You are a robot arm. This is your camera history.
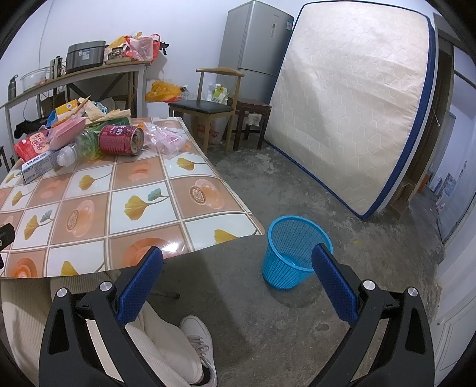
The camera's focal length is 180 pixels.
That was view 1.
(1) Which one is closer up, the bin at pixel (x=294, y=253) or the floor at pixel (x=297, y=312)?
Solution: floor
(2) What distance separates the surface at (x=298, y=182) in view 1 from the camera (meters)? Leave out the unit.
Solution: 1.385
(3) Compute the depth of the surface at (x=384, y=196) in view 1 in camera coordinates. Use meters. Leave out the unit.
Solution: 0.983
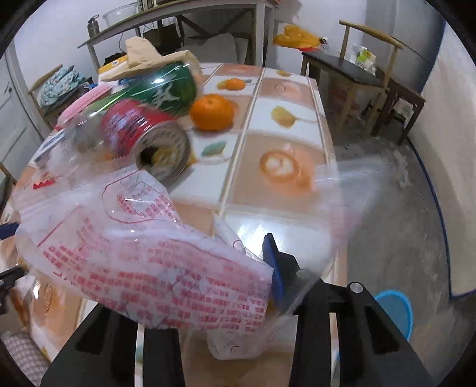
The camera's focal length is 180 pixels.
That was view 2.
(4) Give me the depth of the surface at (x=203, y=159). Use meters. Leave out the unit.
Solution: 0.179
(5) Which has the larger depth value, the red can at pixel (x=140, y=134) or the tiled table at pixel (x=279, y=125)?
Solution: tiled table
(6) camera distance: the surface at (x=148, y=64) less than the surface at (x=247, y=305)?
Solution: No.
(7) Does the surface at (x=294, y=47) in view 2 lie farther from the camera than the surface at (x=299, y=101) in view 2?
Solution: Yes.
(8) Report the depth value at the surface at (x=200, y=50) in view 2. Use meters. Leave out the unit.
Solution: 0.963
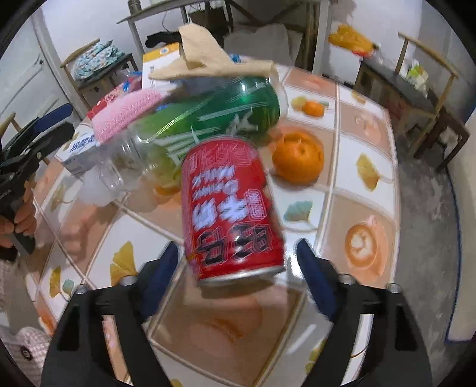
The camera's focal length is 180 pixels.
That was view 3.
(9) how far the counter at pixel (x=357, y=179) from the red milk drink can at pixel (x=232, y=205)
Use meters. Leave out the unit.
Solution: 0.158
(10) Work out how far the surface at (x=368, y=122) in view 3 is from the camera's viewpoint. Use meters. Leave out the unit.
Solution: 0.221
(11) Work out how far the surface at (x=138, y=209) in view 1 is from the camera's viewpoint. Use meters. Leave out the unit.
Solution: 0.231
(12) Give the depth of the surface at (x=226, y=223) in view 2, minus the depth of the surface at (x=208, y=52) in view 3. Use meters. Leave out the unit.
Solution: -0.050
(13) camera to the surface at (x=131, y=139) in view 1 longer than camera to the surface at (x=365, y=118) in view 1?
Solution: No.
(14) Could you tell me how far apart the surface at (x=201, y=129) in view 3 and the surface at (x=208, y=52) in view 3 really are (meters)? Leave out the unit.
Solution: 0.143
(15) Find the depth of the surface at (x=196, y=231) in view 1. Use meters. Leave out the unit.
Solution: 0.221
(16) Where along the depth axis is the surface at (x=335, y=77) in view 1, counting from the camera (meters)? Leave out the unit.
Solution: 1.097
